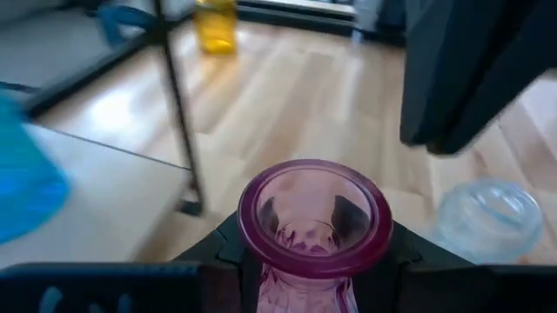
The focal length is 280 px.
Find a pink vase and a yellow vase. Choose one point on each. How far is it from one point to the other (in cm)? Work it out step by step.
Pink vase: pixel (316, 218), depth ≈ 9.9 cm
Yellow vase: pixel (221, 23), depth ≈ 41.5 cm
Offset across the image ≈ 24.4 cm
Depth offset = 41.5 − 9.9 = 31.6 cm
Straight-line distance = √(offset across the image² + depth offset²) = √(24.4² + 31.6²) = 39.9 cm
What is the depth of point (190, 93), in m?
0.356
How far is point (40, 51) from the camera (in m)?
2.281
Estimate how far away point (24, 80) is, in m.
1.969
